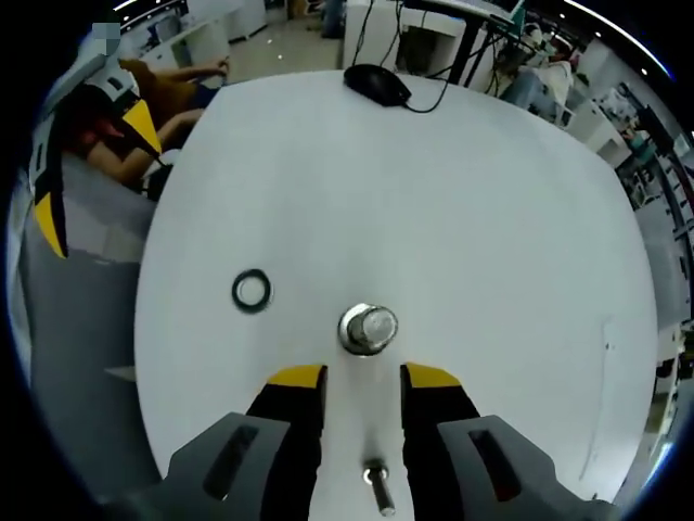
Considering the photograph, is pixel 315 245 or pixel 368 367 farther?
pixel 315 245

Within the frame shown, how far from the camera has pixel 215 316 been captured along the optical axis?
0.517 feet

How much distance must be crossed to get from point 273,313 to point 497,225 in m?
0.22

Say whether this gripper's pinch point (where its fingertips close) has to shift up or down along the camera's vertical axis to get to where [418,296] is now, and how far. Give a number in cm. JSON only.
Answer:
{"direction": "up", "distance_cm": 3.7}

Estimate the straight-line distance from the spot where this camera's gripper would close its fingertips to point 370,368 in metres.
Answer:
0.03

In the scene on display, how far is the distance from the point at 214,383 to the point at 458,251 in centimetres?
23.4

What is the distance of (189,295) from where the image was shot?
0.527ft

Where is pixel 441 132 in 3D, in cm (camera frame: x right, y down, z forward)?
(10.9, -16.6, 24.1)

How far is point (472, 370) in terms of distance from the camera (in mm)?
155

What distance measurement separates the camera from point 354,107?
24.6cm

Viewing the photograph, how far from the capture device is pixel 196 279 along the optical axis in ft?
0.54

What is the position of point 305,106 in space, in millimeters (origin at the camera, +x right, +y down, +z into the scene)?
(-65, -205, 244)

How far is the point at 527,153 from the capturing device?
10.00 inches

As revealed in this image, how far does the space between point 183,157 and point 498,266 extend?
1.255 ft

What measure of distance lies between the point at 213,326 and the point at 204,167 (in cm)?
17.8

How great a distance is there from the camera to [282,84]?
26.7 centimetres

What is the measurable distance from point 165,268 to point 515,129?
1.739ft

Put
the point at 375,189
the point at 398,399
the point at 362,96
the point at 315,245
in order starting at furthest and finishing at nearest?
the point at 362,96 > the point at 375,189 > the point at 315,245 > the point at 398,399

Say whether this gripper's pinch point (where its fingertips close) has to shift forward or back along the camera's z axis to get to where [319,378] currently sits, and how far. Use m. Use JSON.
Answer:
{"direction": "back", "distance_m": 0.034}

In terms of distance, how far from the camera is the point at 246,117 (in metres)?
0.23

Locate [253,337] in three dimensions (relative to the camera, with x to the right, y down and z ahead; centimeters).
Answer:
(-7.7, 5.4, 15.5)

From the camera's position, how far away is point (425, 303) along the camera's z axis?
0.17 metres

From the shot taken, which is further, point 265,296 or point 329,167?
point 329,167

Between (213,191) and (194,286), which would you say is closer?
(194,286)

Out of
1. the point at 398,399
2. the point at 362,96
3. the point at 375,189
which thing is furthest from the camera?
the point at 362,96

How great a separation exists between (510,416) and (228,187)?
1.153ft

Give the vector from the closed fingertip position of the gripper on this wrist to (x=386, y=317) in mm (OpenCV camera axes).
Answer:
(10, -38, -26)
